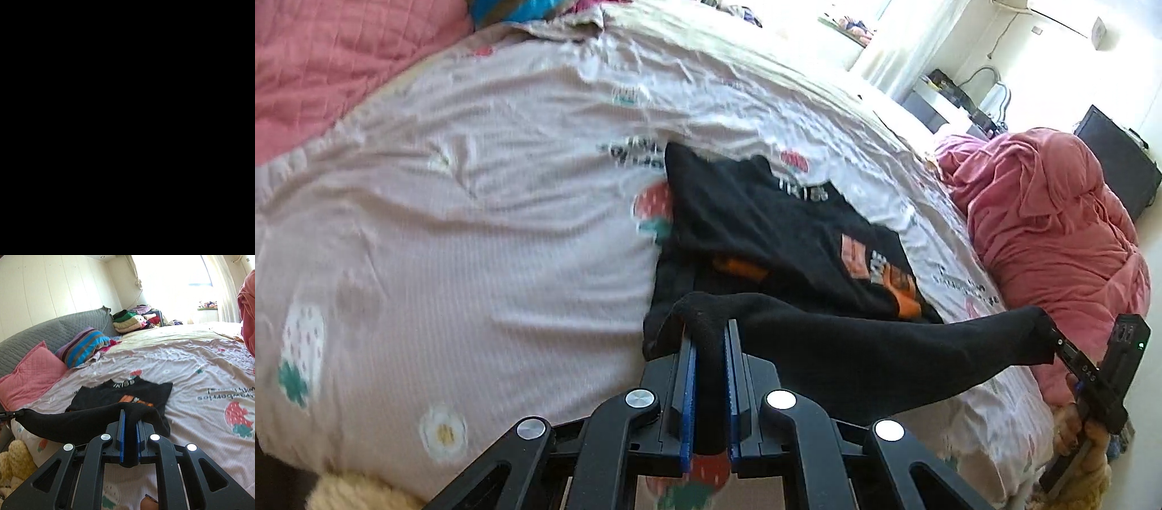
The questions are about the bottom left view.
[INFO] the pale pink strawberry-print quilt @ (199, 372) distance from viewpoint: 402 mm.
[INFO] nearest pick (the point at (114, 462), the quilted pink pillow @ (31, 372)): The point at (114, 462).
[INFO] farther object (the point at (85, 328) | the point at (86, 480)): The point at (85, 328).
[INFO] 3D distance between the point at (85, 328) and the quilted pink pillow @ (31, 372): 962 mm.
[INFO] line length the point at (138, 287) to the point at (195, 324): 1840 mm.
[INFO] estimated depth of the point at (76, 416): 162 mm.
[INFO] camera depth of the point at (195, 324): 1298 mm.
